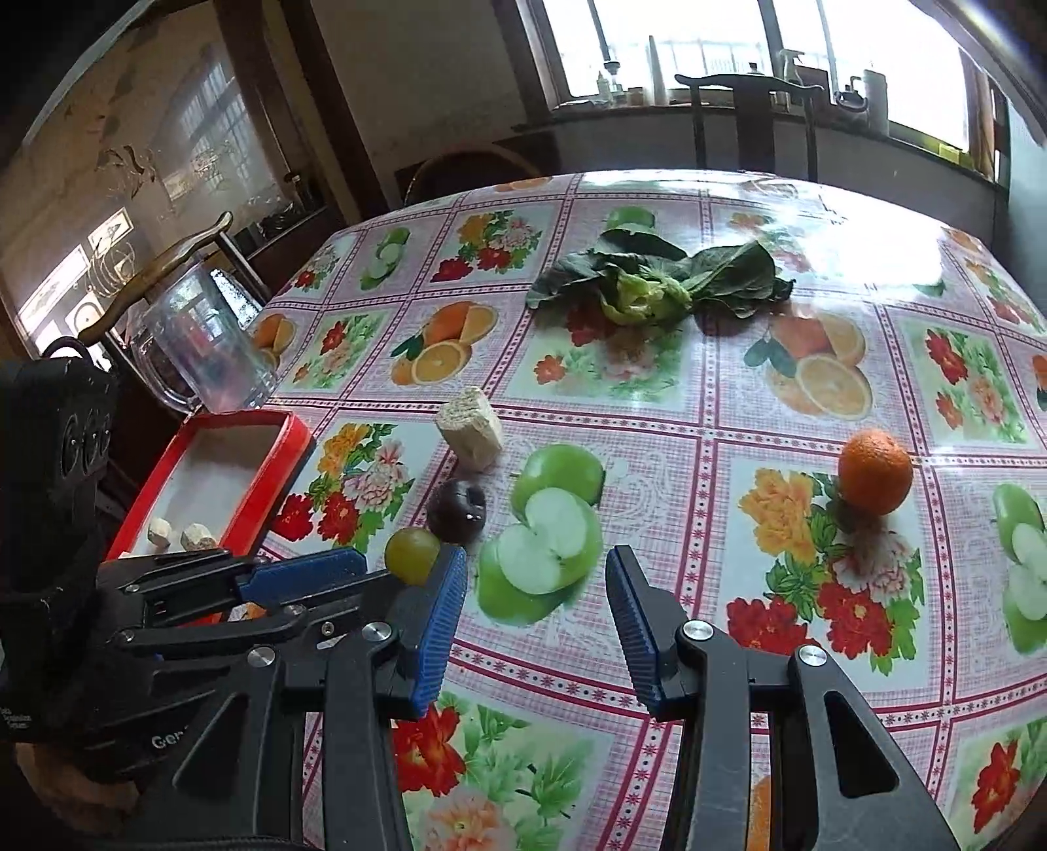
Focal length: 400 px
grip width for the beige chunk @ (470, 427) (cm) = 2.6
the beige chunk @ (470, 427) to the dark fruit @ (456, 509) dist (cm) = 3.9
